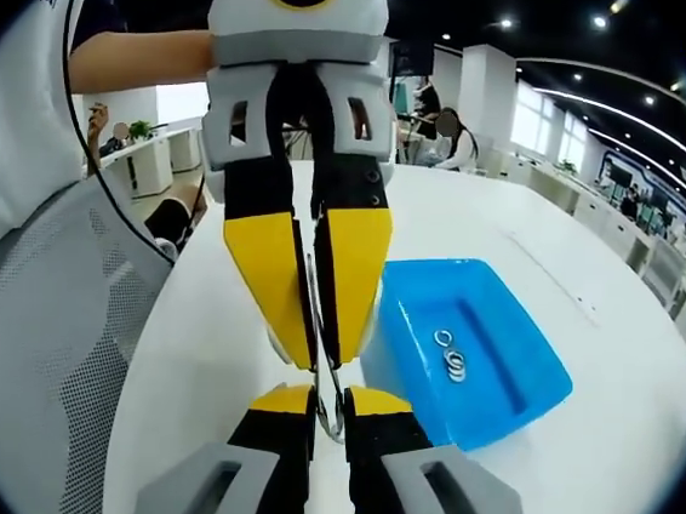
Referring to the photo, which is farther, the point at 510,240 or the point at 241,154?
the point at 510,240

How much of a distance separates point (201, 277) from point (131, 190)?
368.3 centimetres

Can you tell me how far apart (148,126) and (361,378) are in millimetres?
4071

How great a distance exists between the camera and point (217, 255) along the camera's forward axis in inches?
12.25

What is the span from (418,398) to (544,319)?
23.2 centimetres

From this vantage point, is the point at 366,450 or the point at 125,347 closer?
the point at 366,450

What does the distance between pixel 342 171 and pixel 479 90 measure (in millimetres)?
4453

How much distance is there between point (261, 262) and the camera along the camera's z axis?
73mm

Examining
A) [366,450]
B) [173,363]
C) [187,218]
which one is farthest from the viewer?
[187,218]

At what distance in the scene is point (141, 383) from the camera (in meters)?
0.14

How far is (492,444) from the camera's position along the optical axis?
13.2 cm

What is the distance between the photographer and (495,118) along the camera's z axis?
318.1 centimetres

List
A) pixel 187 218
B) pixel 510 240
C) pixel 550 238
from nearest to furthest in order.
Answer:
pixel 510 240 < pixel 550 238 < pixel 187 218

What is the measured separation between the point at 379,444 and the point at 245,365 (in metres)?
0.16

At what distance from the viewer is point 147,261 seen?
25.5cm

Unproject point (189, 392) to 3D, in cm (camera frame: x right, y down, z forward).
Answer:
(-11.9, 10.4, 15.3)

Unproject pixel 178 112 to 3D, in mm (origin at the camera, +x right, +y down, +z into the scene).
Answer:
(-2867, -2643, 3341)

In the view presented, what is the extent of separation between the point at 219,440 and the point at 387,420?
13.2 centimetres

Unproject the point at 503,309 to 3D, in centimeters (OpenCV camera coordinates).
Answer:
(15.4, 4.8, 20.8)

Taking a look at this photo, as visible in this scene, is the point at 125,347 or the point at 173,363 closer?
the point at 173,363

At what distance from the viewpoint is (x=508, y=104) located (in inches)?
119.69

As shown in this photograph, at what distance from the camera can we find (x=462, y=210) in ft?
1.71

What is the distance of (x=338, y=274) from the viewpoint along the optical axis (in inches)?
3.06
